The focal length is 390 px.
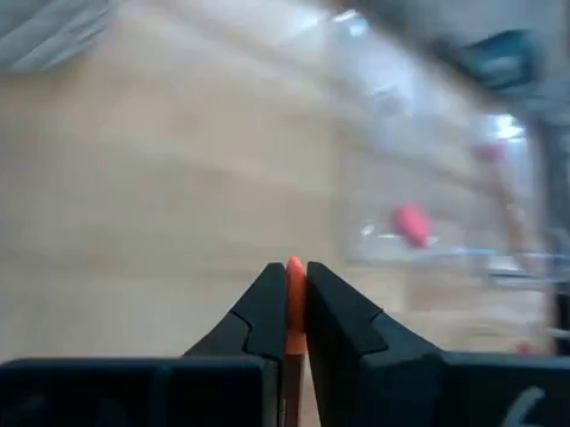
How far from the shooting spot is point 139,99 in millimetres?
216

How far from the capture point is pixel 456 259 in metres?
0.412

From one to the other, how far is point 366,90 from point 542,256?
39.3 cm

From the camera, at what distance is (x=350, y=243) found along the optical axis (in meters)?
0.313

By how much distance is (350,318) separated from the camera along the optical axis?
0.240 feet

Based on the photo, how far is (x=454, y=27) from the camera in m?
0.453

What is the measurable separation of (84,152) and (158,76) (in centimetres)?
6.6

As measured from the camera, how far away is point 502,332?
45.9 cm

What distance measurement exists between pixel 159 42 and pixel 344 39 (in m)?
0.175

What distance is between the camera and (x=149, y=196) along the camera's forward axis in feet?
0.697

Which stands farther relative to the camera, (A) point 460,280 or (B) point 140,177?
(A) point 460,280

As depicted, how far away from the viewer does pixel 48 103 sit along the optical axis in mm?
185

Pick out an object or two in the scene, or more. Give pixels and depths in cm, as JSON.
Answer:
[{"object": "orange stick", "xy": [292, 269], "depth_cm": 10.1}]

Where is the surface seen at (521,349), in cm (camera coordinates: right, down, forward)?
(29.1, 16.8, 48.6)

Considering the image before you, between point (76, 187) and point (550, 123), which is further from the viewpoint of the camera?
point (550, 123)

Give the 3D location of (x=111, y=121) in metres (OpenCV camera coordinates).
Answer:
(-0.095, -0.050, 0.204)

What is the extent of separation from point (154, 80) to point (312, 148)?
0.127m
